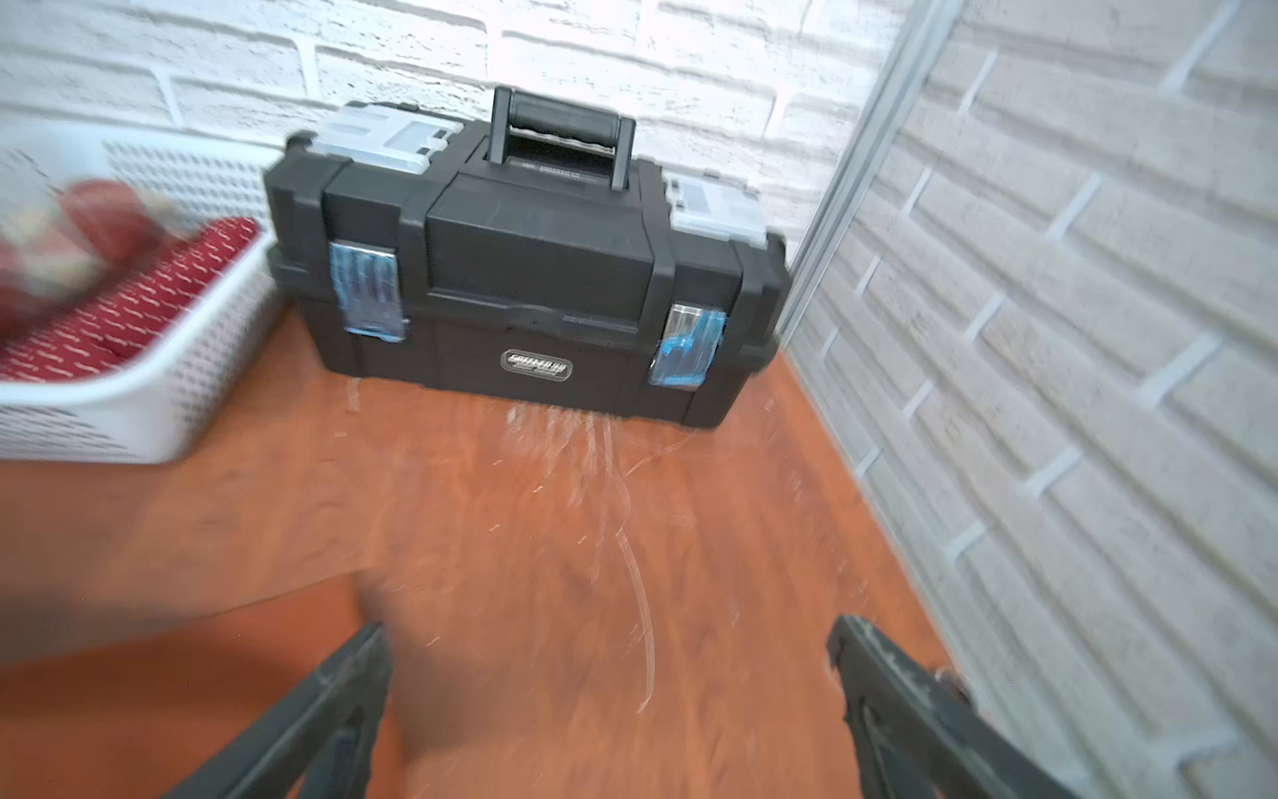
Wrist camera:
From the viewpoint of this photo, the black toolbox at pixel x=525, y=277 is 33.9 cm away.
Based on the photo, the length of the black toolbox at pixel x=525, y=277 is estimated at 38.2 cm.
